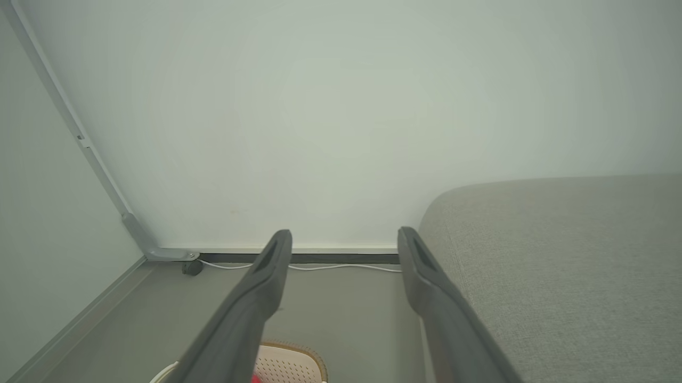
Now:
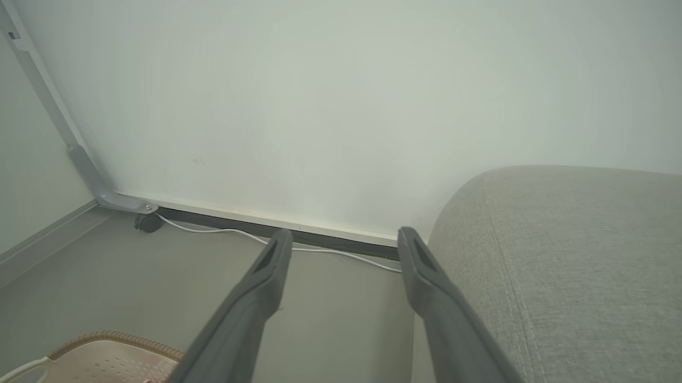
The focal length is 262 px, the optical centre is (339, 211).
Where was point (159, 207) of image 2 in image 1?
[200, 254]
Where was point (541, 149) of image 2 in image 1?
[480, 169]
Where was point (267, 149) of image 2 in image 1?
[289, 196]
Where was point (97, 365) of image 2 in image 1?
hidden
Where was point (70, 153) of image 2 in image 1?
[124, 221]
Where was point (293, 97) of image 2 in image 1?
[306, 158]
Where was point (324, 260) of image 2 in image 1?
[342, 273]
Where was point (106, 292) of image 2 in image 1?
[175, 326]
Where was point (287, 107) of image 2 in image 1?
[302, 165]
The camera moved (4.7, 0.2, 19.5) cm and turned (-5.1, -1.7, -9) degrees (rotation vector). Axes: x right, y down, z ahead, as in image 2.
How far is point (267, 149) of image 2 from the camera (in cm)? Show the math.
Same point in image 1: (289, 196)
Lens distortion: small
Corrected for the turn = (289, 196) rotated by (5.1, 1.7, 9) degrees = (301, 166)
Disparity in x = 301 − 267 = 34 px
Pixels from centre = 301 − 339 = -38 px
Depth = (focal length × move right − pixels from centre × move ahead) / disparity = (262 × 4.7 − (-38) × 19.5) / 34 = (1231.4 − (-741)) / 34 = 1972.4 / 34 = 58.0 cm
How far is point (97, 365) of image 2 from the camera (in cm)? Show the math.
Same point in image 1: hidden, so can't triangulate
Estimated depth ≈ 34.6 cm
